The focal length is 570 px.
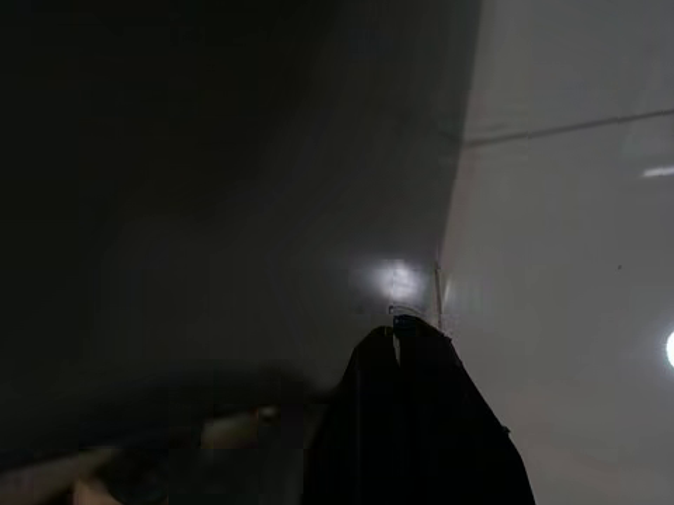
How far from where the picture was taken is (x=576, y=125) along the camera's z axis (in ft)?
2.122

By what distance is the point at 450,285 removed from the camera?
0.672 meters

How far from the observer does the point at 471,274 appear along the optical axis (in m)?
0.664

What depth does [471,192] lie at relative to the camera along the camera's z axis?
67.4cm

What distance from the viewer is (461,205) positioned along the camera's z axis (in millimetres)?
677
